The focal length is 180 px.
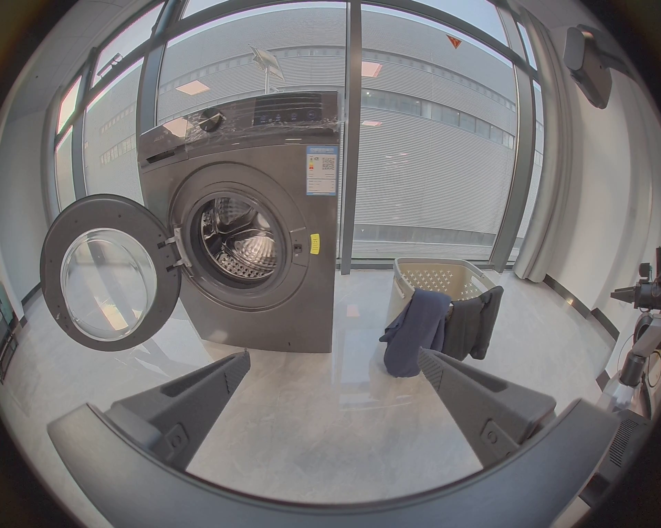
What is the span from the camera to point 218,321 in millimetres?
596

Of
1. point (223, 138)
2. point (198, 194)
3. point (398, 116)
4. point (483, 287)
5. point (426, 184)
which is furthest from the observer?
point (426, 184)

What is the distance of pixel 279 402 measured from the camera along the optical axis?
1.635 feet

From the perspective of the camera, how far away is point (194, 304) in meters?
0.562

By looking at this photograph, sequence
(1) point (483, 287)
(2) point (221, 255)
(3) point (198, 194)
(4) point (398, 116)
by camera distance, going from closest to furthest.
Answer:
1. (3) point (198, 194)
2. (1) point (483, 287)
3. (2) point (221, 255)
4. (4) point (398, 116)

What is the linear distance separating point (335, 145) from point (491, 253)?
6.127 ft

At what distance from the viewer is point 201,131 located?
0.988 feet

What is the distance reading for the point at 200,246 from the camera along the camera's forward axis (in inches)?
19.96

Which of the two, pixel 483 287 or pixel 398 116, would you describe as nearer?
pixel 483 287

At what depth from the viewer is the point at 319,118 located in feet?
0.999

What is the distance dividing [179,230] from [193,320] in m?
0.396

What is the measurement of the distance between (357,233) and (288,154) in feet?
3.200

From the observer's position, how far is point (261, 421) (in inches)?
17.04

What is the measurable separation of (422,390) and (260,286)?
2.210 feet

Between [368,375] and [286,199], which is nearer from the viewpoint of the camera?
[286,199]

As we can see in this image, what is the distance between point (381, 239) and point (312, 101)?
1.103m

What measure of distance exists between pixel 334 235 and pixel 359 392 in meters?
0.538

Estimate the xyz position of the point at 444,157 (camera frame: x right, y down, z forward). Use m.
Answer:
(0.810, -0.754, 1.013)

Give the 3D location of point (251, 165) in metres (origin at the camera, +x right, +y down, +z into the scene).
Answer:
(-0.179, -0.223, 0.356)

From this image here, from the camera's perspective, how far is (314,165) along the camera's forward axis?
36.0 cm

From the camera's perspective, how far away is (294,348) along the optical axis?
0.656 meters

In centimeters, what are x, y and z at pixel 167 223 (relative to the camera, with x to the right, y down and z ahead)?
(-49.2, -12.3, 41.8)

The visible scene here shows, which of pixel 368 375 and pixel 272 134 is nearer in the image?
pixel 272 134
